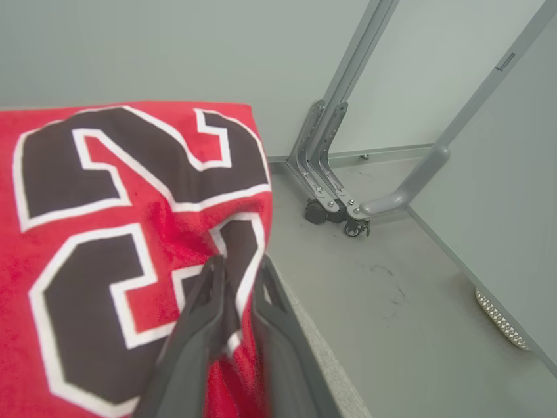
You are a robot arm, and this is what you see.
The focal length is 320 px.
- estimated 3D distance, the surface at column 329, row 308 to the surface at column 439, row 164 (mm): 385
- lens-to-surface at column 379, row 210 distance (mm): 813
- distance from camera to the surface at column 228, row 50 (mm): 596
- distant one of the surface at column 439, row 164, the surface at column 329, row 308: surface at column 439, row 164
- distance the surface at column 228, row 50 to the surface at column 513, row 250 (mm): 625
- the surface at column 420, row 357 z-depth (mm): 620
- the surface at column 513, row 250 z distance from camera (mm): 630
